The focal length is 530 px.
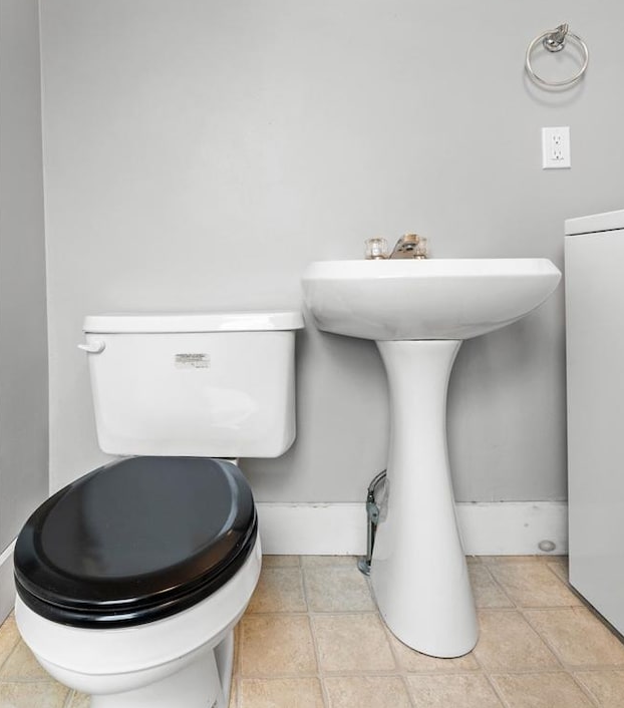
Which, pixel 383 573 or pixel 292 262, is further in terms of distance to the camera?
pixel 292 262

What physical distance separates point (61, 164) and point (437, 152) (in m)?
0.95

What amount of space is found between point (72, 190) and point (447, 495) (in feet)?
3.80

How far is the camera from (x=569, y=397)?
3.99ft

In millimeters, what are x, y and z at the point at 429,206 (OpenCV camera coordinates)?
(301, -378, 1342)

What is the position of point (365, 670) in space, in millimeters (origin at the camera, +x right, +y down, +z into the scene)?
(102, 602, 1003)

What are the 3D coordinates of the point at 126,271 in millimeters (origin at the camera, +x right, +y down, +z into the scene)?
(-471, -211, 1343)

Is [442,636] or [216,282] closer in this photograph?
[442,636]

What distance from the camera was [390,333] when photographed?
41.1 inches

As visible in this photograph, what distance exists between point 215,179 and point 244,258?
0.21 meters

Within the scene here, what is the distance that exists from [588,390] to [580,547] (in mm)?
366

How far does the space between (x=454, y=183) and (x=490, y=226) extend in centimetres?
14

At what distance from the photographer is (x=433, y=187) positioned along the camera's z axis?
1.34m

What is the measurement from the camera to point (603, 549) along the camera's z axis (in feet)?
3.64

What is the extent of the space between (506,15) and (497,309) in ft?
2.79

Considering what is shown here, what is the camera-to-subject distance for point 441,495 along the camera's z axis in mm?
1080

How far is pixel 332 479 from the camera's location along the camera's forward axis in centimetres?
140

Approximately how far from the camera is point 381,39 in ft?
4.30

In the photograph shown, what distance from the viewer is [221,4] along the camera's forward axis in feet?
4.29

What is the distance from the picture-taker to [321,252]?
1349 millimetres

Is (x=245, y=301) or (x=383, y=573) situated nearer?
(x=383, y=573)
